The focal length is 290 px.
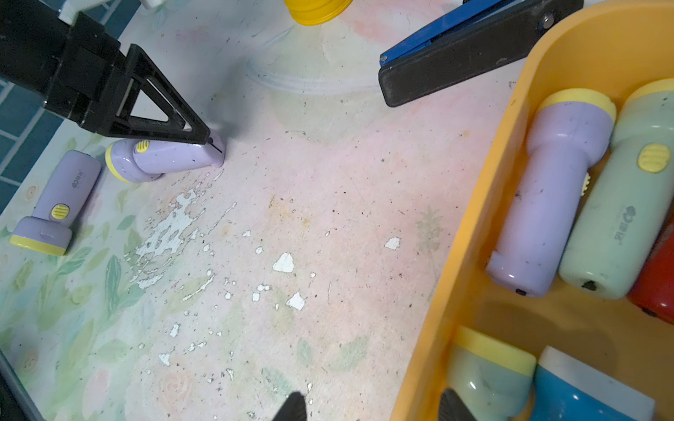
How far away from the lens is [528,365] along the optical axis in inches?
5.36

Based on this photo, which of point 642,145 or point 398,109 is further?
point 398,109

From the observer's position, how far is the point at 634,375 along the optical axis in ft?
0.47

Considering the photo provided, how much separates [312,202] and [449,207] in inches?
4.92

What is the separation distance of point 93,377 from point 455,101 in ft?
1.43

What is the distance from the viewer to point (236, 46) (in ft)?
1.34

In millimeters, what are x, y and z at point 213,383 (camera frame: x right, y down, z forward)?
(-106, 140, 250)

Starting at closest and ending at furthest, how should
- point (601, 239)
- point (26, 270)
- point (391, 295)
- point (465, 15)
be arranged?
point (601, 239)
point (391, 295)
point (465, 15)
point (26, 270)

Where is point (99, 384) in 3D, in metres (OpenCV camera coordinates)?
(-0.236, 0.163, 0.298)

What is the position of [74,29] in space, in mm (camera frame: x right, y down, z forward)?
(-177, -113, 226)

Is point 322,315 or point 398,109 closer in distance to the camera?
point 322,315

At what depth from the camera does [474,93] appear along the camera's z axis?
0.26 m

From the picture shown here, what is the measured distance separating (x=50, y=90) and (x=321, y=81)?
217mm

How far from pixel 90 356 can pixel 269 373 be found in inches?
8.54

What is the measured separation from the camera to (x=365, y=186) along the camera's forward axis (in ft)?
0.87

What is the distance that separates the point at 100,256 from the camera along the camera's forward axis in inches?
14.30

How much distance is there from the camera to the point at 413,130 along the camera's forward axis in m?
0.27

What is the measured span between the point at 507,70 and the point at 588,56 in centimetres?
8.4

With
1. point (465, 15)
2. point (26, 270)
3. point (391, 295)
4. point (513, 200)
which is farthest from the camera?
point (26, 270)

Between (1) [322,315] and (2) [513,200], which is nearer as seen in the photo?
(2) [513,200]

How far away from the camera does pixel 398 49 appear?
0.871 feet

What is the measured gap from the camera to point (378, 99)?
0.29 meters

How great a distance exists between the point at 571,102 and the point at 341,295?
201mm
